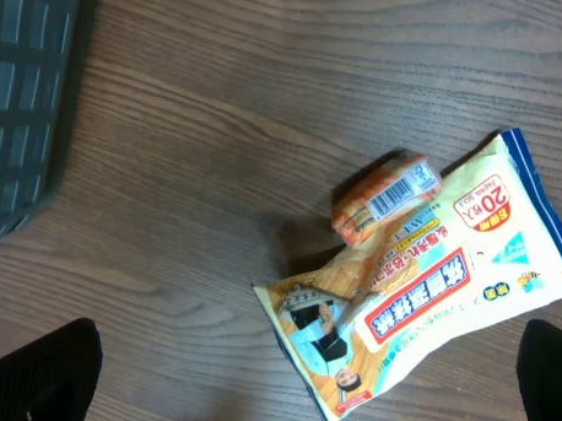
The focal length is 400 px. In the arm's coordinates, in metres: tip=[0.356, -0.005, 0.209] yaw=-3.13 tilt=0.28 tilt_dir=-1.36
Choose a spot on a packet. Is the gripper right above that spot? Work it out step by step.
Packet: at (449, 265)
Where the gripper would land: (317, 195)
Offset right in the image ≈ 0.095 m
Offset up in the image ≈ -0.042 m
Image right, in the arm's axes = (cos(yaw), sin(yaw)) = (cos(-3.13), sin(-3.13)) = (-1.000, -0.012)
Image up, in the arm's axes = (-sin(yaw), cos(yaw)) = (0.012, -1.000)
Move = offset right × image right + offset up × image up = 0.095 × (-1.000, -0.012) + (-0.042) × (0.012, -1.000) = (-0.096, 0.041) m
Target = tip + move = (0.356, -0.005) + (-0.096, 0.041) = (0.260, 0.036) m
Length of the move = √((-0.096)² + 0.041²) = 0.104 m
Lined up (within 0.02 m)? 0.104 ≥ 0.02, so no
